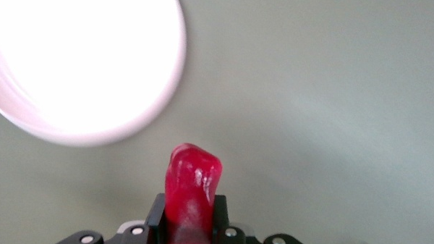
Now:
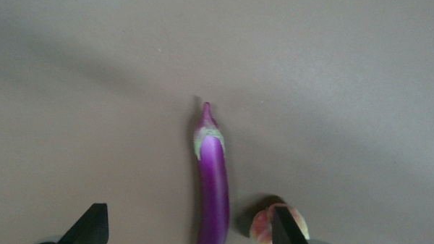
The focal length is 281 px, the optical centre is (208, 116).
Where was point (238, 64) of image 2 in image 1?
[412, 211]
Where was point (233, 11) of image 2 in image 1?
[413, 159]
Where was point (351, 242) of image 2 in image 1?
out of view
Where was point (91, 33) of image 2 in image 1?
[265, 182]
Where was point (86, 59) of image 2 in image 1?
[255, 206]
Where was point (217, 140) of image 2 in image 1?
out of view
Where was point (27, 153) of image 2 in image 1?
out of view
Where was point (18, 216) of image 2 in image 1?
out of view
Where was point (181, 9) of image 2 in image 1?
[361, 158]
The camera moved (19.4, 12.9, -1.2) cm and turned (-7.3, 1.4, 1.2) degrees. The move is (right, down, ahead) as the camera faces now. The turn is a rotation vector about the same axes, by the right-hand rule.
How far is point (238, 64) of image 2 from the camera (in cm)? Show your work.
Match in image 1: (412, 211)
Lens distortion: small
Without the rotation = (412, 211) rotated by (7.3, -1.4, -1.2) degrees = (397, 167)
Parallax in x = 397 - 238 = 159 px
Pixels from centre = 397 - 208 = 189 px
Depth = (focal length · move right - pixels from centre · move ahead) / parallax = (281 · 19.4 - 189 · (-1.2)) / 159 = (5451.4 - (-226.8)) / 159 = 5678.2 / 159 = 35.7 cm
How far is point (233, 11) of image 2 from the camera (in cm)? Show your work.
Match in image 1: (413, 159)
Lens distortion: small
Without the rotation = (413, 159) rotated by (7.3, -1.4, -1.2) degrees = (401, 118)
Parallax in x = 401 - 233 = 168 px
Pixels from centre = 401 - 208 = 193 px
Depth = (focal length · move right - pixels from centre · move ahead) / parallax = (281 · 19.4 - 193 · (-1.2)) / 168 = (5451.4 - (-231.6)) / 168 = 5683 / 168 = 33.8 cm
